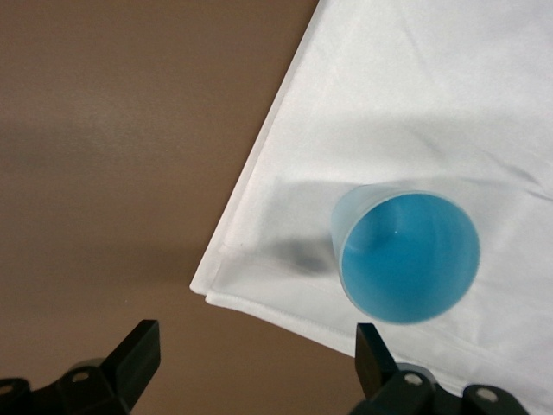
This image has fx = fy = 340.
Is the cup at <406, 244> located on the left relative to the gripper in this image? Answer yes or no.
No.
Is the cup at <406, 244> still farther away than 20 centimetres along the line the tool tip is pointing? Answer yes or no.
No.
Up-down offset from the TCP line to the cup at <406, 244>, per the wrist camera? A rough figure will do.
The tool-frame vertical offset from the gripper line to the cup at <406, 244> comes out to 3 centimetres up.
